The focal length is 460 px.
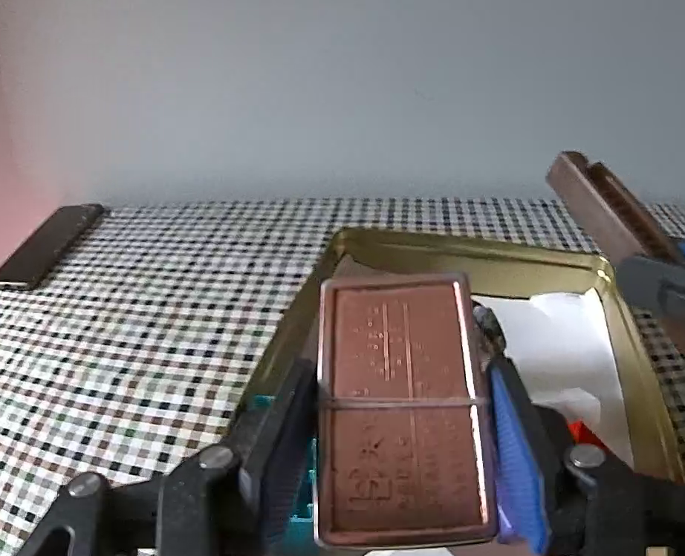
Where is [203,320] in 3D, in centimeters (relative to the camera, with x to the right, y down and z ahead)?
(-10.1, 3.1, 31.9)

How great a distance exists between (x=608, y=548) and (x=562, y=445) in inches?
1.15

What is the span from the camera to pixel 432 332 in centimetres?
11.6

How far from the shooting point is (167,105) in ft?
1.475

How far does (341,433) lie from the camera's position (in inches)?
4.11

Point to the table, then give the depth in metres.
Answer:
(117, 328), 0.311 metres

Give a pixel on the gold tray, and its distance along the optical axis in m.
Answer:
[625,346], 0.228 m

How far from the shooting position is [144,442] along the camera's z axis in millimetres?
230

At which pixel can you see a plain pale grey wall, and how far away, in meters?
(414,9), 0.380 meters

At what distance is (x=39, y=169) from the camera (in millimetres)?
497

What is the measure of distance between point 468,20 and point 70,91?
0.456m

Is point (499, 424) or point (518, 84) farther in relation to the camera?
point (518, 84)

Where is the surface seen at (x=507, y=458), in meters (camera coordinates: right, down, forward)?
(0.035, 0.040, 0.089)

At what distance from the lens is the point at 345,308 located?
12.4cm

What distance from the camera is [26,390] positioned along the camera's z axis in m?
0.256

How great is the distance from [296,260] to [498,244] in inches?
6.64

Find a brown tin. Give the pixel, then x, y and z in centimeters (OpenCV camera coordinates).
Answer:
(403, 402), at (1.4, 3.0, 10.6)

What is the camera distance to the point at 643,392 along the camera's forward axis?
193 mm

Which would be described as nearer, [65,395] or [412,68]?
[65,395]

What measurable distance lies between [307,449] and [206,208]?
0.411 metres

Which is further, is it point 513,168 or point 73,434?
point 513,168
